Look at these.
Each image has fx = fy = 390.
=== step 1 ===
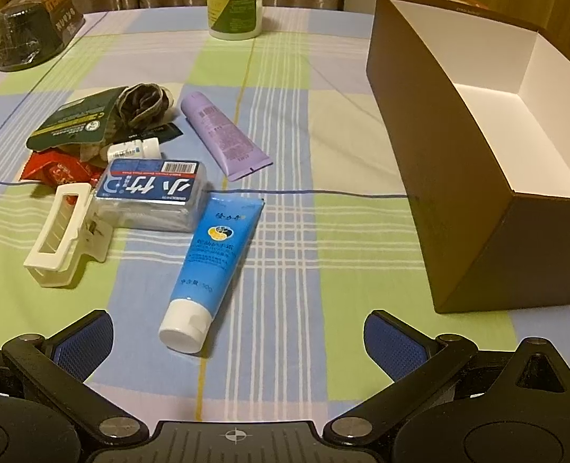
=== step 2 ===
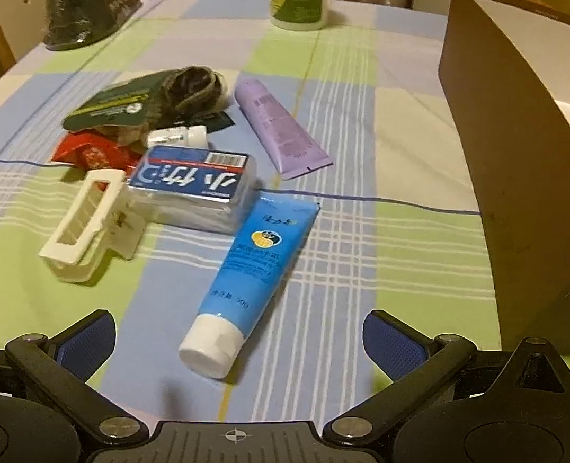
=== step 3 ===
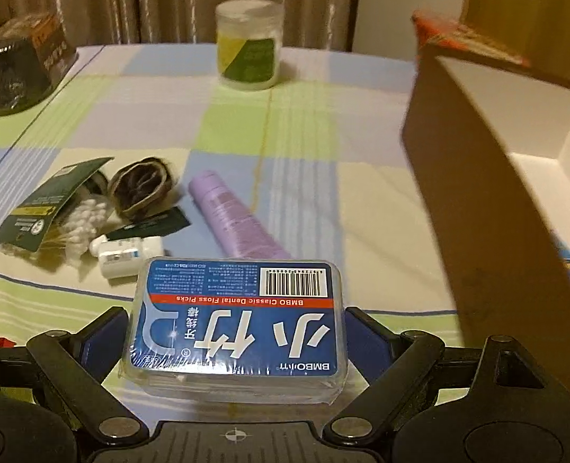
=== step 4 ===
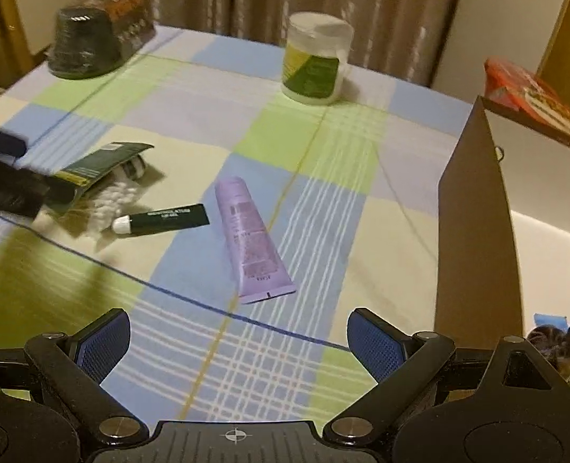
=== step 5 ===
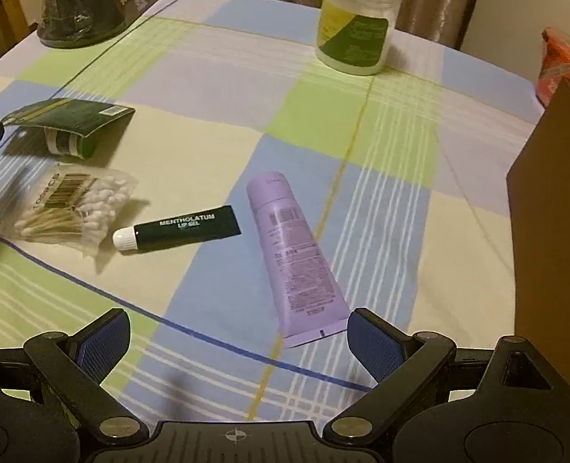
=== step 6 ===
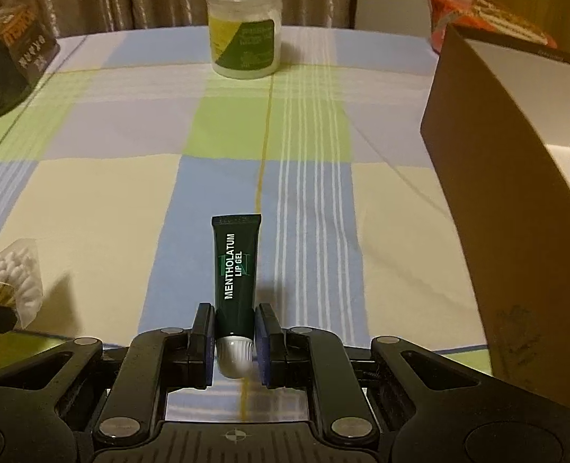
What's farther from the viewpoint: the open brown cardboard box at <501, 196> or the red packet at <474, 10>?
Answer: the red packet
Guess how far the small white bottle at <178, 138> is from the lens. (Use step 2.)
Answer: 29.4 cm
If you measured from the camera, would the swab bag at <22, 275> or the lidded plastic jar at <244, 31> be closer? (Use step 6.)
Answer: the swab bag
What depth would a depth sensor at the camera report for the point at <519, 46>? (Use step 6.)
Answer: 29.0 cm
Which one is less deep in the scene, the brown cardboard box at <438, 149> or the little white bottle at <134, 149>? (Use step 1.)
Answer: the brown cardboard box
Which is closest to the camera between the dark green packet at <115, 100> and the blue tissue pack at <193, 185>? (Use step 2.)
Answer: the blue tissue pack
